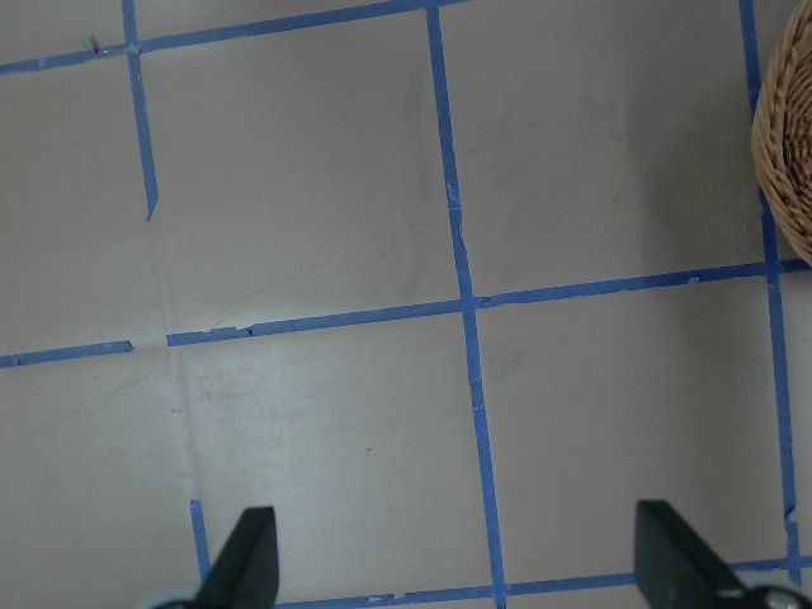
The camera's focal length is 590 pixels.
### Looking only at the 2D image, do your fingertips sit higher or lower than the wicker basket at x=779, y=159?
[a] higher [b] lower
[b]

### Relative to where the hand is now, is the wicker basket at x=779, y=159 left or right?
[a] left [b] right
[b]

